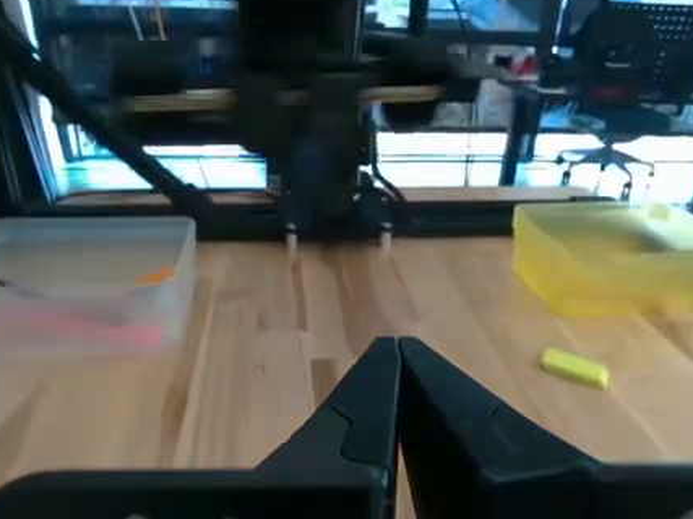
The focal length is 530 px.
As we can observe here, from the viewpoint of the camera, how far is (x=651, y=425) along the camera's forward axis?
1.170 ft

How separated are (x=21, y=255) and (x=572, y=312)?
19.61 inches

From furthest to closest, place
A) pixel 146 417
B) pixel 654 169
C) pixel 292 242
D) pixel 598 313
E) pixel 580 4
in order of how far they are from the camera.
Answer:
pixel 654 169 > pixel 580 4 > pixel 292 242 > pixel 598 313 > pixel 146 417

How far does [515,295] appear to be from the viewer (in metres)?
0.512

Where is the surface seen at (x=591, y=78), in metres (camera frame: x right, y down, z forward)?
(0.960, -0.708, 2.050)

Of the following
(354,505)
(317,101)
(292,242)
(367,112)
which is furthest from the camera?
(292,242)

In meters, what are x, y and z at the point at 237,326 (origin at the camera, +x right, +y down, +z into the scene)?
(-0.092, 0.057, 0.448)

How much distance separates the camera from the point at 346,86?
0.916ft

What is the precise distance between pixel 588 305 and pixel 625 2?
1946 mm

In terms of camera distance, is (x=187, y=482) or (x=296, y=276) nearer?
(x=187, y=482)

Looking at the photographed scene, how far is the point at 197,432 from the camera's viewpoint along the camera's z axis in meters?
0.340

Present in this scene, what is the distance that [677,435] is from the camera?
34.8 cm

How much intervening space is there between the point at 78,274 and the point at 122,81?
29.3 cm

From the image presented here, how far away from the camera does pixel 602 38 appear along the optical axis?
6.494ft

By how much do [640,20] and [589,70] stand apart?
0.237 metres

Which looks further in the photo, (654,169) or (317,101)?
(654,169)

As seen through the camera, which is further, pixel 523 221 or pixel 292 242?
pixel 292 242

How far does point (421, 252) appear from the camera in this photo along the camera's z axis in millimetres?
592

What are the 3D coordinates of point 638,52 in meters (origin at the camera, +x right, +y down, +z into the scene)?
(1.123, -0.795, 2.006)

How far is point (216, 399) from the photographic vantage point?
0.367m

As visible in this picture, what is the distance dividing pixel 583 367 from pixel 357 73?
0.281 metres

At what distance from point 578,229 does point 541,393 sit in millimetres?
253

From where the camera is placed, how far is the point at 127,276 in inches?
19.27
